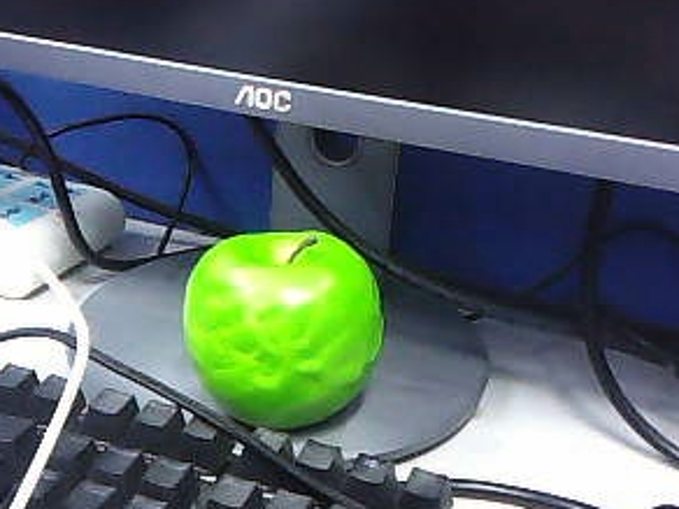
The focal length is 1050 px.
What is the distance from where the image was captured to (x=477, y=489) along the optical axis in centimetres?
41.8

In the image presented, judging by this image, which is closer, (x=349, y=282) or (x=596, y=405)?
(x=349, y=282)

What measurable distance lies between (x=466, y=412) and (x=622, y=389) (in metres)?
0.090

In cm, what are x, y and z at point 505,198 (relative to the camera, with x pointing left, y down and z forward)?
(-8.6, -2.9, 55.8)

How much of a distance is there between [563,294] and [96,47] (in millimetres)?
276

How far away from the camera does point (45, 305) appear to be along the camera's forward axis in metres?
0.534

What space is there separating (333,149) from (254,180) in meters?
0.100

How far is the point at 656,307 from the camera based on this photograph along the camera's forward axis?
0.563m

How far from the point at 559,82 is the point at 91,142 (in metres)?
0.340

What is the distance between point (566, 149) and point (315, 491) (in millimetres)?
148

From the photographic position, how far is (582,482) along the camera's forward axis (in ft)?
1.434

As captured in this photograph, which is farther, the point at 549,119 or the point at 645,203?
the point at 645,203

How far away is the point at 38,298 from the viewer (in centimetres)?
54.1

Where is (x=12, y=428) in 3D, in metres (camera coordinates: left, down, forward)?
(0.114, 0.061, 0.363)

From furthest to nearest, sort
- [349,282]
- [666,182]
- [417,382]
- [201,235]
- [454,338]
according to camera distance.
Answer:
[201,235], [454,338], [417,382], [349,282], [666,182]

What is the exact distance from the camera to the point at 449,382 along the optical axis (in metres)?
0.477

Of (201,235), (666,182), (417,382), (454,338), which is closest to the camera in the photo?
(666,182)

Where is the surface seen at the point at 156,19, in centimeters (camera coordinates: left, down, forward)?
(7.4, -9.5, 42.3)

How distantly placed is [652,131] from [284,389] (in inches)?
6.30

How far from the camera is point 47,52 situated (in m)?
0.445

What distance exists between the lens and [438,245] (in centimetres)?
58.1

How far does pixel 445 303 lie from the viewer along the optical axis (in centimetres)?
54.6
